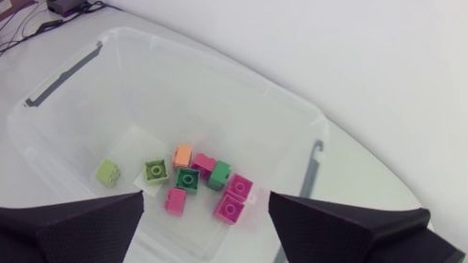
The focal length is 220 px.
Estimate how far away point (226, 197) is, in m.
0.295
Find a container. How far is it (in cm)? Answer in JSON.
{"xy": [144, 95], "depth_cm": 29.6}
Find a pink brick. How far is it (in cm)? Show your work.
Position in the image: (229, 209)
Edge pixels: (218, 203), (239, 215)
Apparent size = √((239 − 218)² + (215 − 203)²) = 24 px
Actual size ≈ 3.3 cm
Depth = focal length × actual size / apparent size = 220 × 3.3 / 24 = 30.2 cm
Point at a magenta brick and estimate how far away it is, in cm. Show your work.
Position in the image: (203, 162)
Edge pixels: (192, 160), (212, 171)
Apparent size = √((212 − 192)² + (171 − 160)²) = 23 px
Actual size ≈ 3.2 cm
Depth = focal length × actual size / apparent size = 220 × 3.2 / 23 = 30.6 cm
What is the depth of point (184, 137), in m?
0.318
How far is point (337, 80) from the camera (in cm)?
37.2
